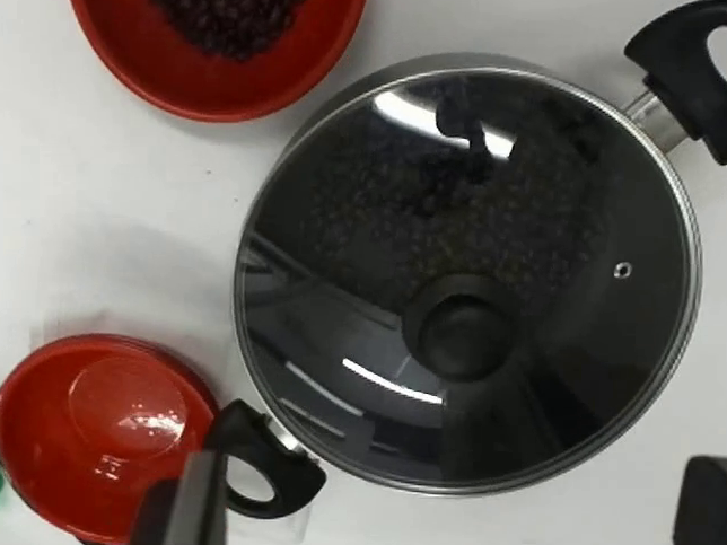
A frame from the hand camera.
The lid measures 24.7 cm across.
